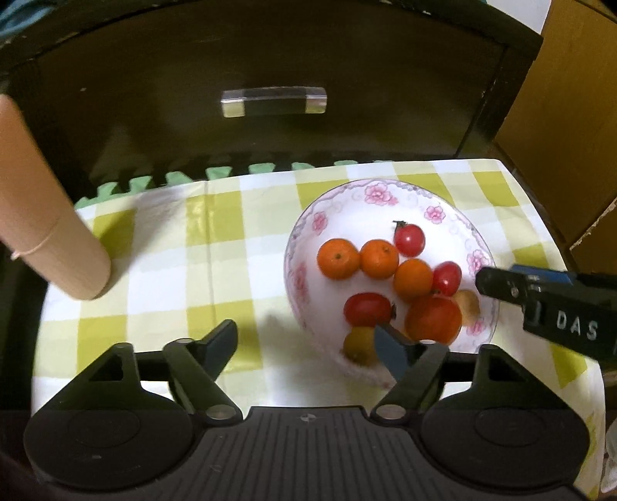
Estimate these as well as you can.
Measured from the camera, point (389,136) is 11 inches away.
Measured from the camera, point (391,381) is 7 inches away.
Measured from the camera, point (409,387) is 3 inches away.
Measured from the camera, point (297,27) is 7 inches away.
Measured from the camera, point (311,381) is 8 inches away.
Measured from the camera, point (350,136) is 11 inches away.
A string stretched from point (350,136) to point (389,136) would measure 2 inches.
